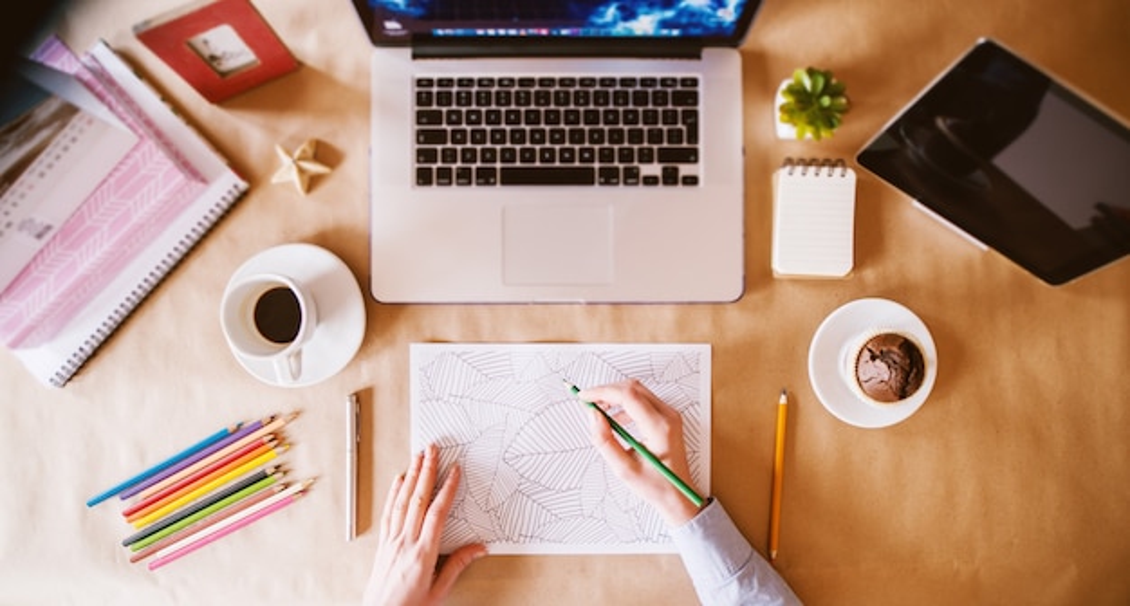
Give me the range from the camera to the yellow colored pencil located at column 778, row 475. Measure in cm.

91.4 centimeters

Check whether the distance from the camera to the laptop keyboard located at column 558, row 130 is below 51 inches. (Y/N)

Y

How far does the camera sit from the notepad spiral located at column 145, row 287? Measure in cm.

92.0 centimeters

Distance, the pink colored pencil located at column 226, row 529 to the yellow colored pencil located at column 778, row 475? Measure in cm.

55.1 centimeters

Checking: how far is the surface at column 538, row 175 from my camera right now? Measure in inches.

35.6 inches

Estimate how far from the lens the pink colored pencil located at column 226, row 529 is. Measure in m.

0.918 meters

